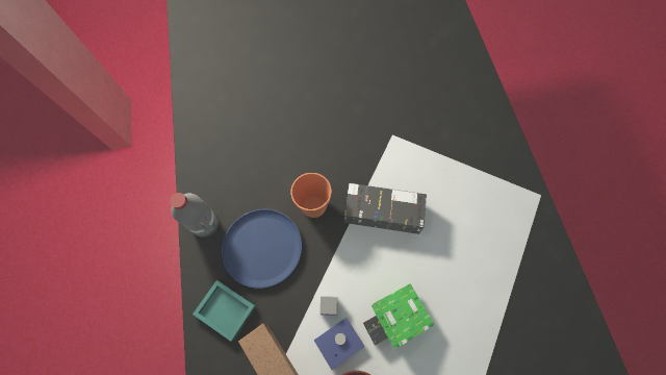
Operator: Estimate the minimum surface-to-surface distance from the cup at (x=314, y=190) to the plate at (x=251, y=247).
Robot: 3 cm.
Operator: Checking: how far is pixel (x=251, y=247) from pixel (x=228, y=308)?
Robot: 14 cm.
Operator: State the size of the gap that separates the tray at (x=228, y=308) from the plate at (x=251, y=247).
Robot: 2 cm.
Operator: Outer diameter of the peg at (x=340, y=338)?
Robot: 2 cm.
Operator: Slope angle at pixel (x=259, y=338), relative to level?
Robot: 0°.
